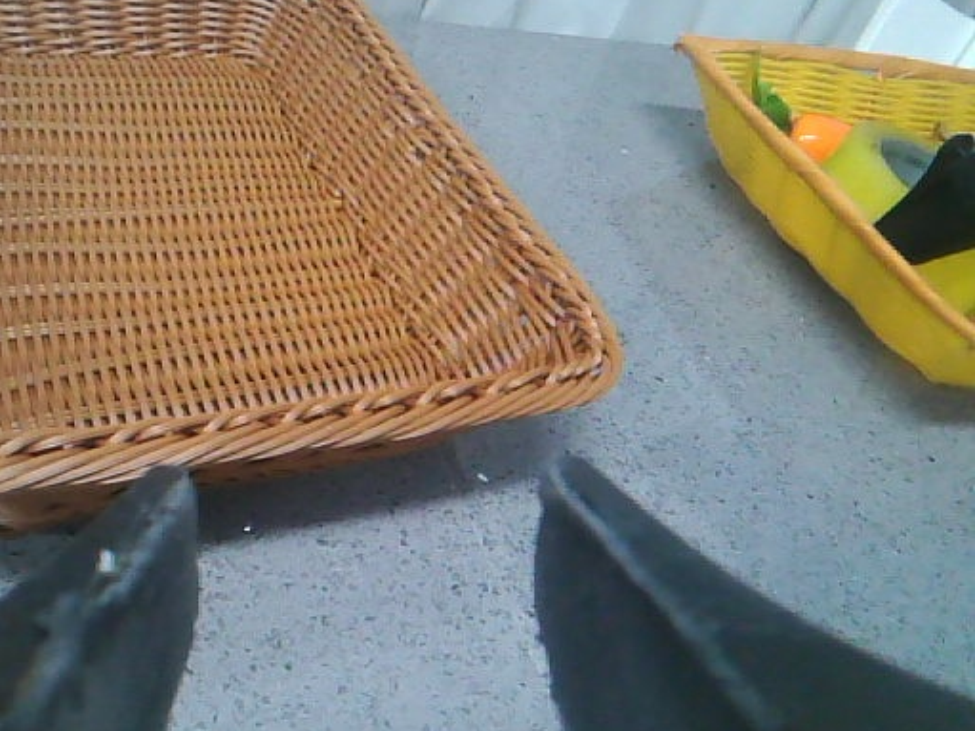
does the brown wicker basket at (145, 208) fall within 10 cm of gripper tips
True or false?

false

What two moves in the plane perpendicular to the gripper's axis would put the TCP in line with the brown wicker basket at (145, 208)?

left 8.9 cm, down 3.1 cm

